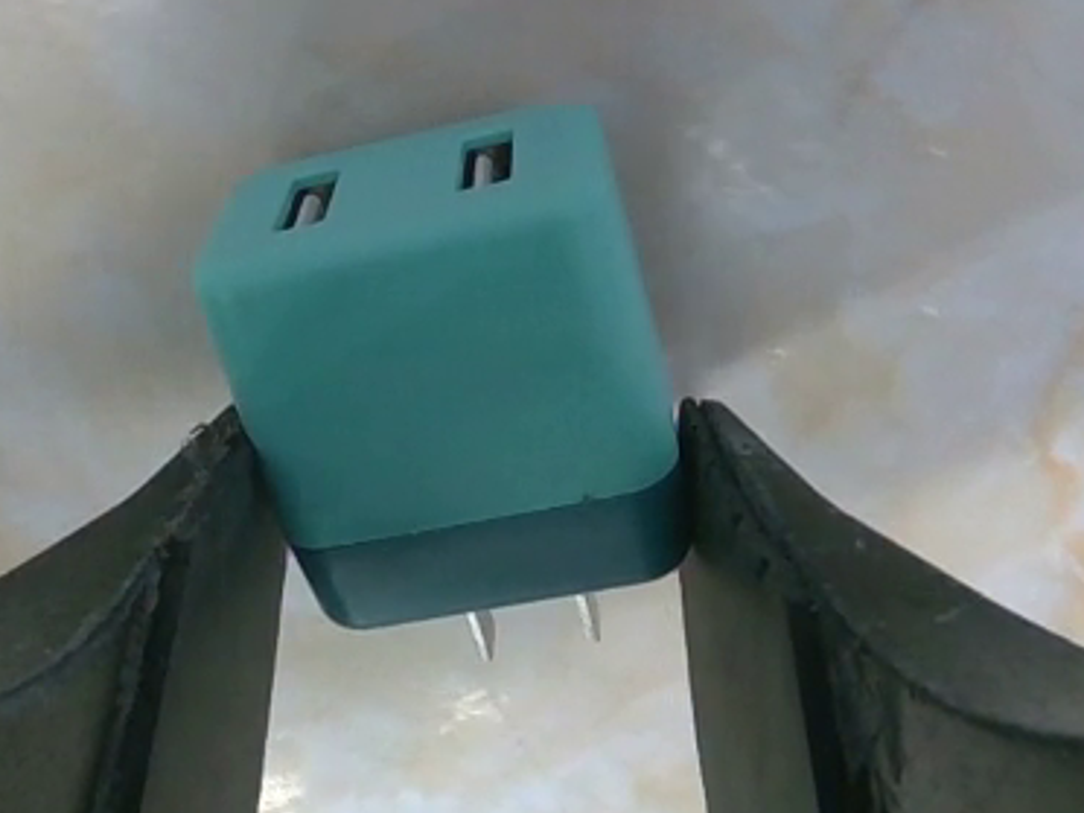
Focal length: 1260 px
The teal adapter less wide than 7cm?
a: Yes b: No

a: Yes

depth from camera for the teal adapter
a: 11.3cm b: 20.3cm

a: 11.3cm

